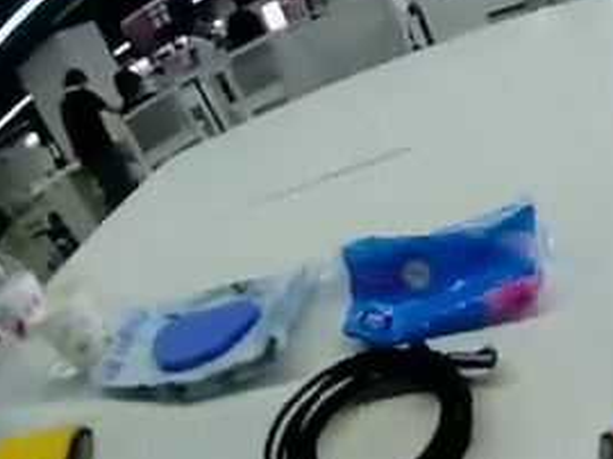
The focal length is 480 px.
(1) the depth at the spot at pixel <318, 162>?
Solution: 0.662 m
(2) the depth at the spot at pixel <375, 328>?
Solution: 0.296 m
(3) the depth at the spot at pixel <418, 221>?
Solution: 0.401 m
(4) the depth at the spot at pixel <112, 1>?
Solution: 5.268 m
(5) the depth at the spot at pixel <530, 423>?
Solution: 0.193 m
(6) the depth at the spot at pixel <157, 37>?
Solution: 3.540 m
